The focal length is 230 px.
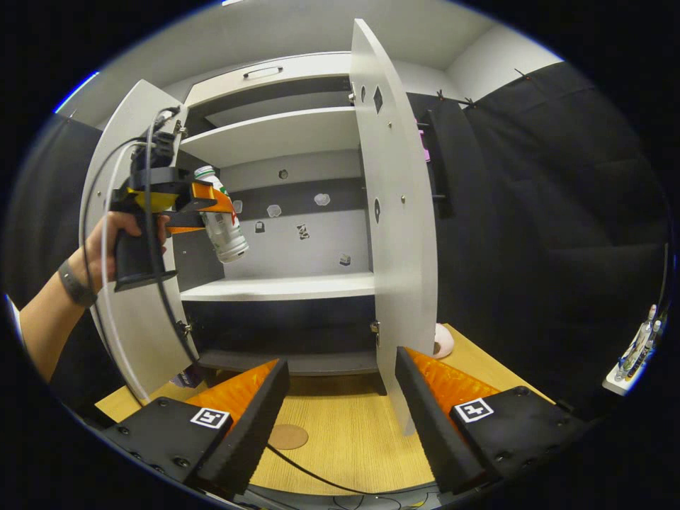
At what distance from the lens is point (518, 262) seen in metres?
0.803

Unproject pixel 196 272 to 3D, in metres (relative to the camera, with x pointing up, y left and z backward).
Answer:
(-0.056, 0.422, -0.569)

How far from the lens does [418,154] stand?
7.03 inches

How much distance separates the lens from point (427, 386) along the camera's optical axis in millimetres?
89

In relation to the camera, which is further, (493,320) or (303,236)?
(493,320)

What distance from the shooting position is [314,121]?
0.473 meters

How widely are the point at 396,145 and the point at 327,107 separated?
0.574 metres

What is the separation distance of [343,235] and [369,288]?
339 mm

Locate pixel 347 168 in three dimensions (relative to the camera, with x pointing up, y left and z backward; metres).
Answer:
(0.345, -0.027, -0.740)

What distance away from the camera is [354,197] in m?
0.754

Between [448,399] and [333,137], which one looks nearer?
[448,399]

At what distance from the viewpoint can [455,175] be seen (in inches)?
35.42

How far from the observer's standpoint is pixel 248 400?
0.083 meters

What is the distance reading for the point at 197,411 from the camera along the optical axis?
58 millimetres

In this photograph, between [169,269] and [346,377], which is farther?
[346,377]

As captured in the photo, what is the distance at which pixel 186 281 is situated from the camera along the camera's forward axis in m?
0.512

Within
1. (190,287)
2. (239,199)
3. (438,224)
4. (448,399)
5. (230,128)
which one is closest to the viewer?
(448,399)

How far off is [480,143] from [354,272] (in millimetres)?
1027

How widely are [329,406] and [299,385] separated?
135 mm

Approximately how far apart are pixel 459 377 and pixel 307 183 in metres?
0.770

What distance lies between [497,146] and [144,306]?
1.485 meters

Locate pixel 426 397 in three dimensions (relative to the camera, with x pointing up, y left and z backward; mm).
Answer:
(-74, -41, -80)

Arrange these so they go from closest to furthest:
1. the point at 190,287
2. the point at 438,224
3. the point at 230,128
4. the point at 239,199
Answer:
the point at 230,128, the point at 190,287, the point at 239,199, the point at 438,224
